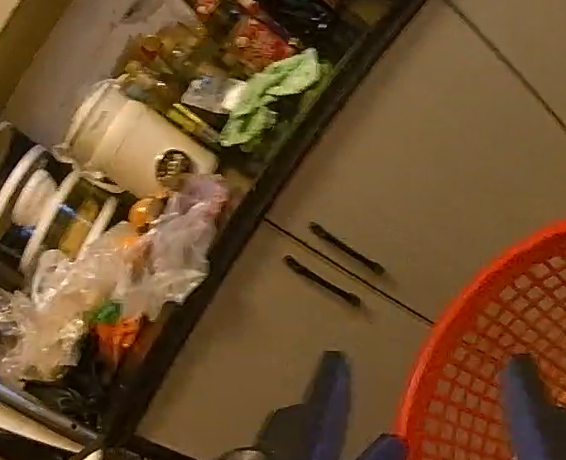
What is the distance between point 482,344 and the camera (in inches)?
11.49

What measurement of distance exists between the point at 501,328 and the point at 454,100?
464 mm

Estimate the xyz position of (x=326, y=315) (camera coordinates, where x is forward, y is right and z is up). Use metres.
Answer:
(0.724, 0.061, -0.123)

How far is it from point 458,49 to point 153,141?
51.7cm

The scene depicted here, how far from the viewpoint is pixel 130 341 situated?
0.77 meters

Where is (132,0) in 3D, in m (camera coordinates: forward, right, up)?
(1.022, -0.363, 0.497)

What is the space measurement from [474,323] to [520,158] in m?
0.52

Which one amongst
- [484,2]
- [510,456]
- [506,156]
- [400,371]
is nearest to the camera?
[510,456]

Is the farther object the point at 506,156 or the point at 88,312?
the point at 88,312

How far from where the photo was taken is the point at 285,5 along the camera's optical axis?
0.79 meters

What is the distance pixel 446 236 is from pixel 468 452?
48.8 centimetres

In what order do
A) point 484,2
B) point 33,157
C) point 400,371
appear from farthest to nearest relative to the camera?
point 33,157
point 400,371
point 484,2

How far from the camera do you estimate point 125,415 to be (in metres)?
0.70

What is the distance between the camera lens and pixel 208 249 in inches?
25.73

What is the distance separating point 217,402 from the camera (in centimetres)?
72.9

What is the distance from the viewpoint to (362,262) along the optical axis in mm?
704

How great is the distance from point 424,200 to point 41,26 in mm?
847

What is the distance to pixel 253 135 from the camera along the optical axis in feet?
2.39

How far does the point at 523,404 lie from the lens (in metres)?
0.09

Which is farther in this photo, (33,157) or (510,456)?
(33,157)

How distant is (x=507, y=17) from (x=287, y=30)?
36.2cm

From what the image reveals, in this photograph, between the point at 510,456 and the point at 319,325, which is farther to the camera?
the point at 319,325

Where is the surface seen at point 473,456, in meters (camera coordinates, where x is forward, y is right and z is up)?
(0.275, 0.111, -0.141)
